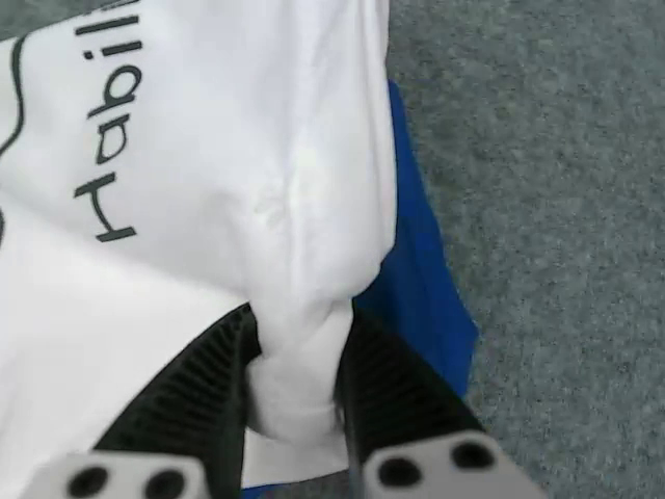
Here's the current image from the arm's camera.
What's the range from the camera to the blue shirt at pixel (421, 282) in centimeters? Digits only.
22.8
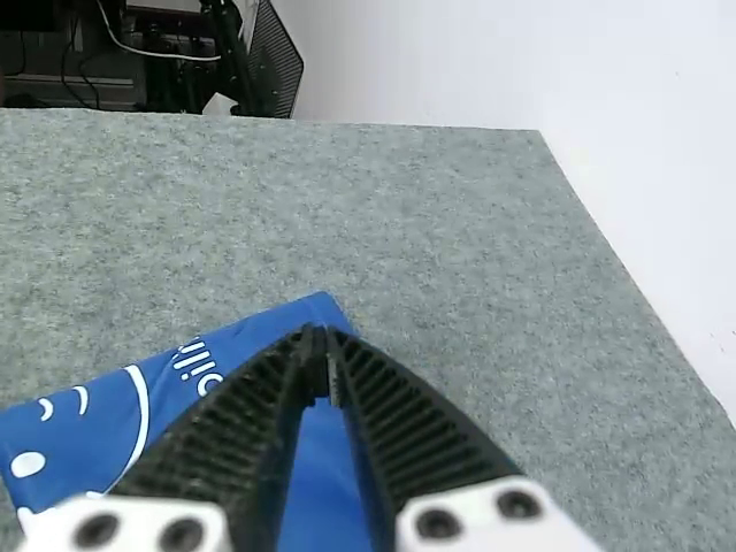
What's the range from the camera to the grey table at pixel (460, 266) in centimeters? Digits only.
37.2
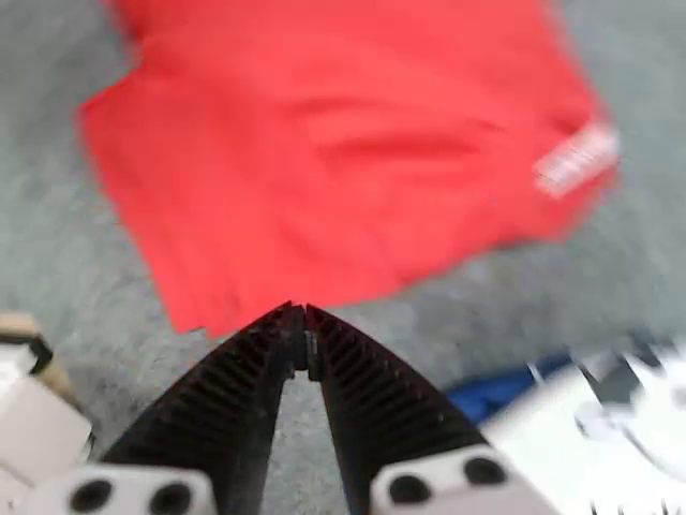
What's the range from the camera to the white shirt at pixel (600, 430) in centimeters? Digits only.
24.1
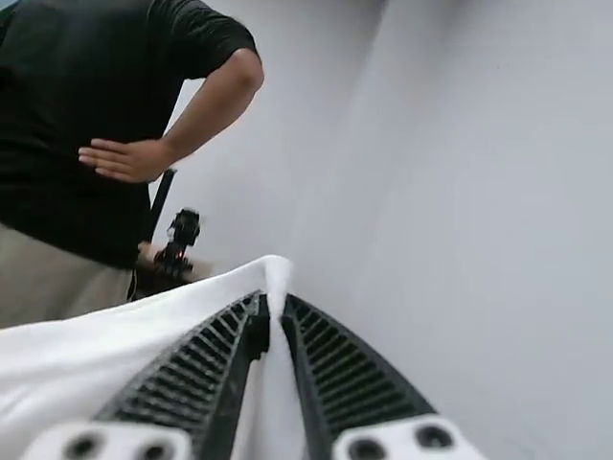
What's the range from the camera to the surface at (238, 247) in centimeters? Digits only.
173.4
